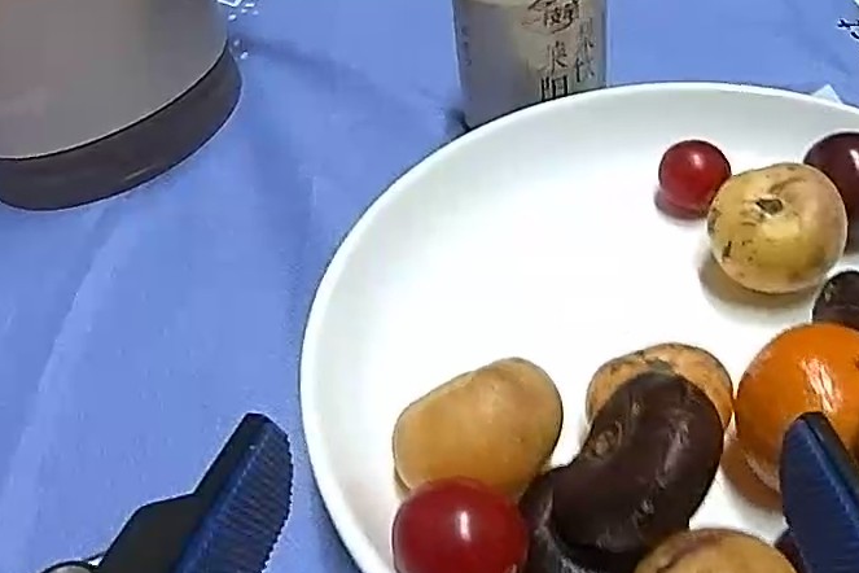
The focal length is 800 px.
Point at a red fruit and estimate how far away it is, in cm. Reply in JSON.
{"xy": [696, 167], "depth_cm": 28.7}
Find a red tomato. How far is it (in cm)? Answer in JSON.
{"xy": [458, 536], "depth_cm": 15.7}
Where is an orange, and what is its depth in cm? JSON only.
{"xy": [818, 366], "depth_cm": 18.8}
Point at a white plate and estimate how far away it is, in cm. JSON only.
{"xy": [530, 237], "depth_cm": 28.7}
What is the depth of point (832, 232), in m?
0.245
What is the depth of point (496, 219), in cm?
28.6
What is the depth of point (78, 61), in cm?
30.4
